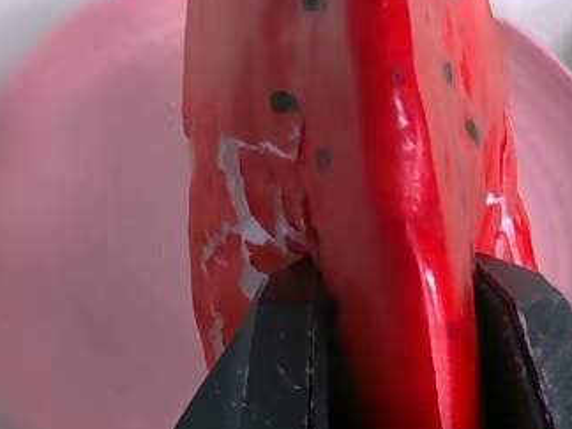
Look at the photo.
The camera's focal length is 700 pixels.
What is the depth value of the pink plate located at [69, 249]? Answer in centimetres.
20.4 centimetres
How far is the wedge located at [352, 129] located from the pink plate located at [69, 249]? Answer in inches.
6.0 inches
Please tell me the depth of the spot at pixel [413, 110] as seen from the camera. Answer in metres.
0.068 metres
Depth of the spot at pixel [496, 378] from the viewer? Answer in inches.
2.7 inches
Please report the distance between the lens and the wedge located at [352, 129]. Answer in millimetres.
69 millimetres
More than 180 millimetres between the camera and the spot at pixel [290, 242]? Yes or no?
No
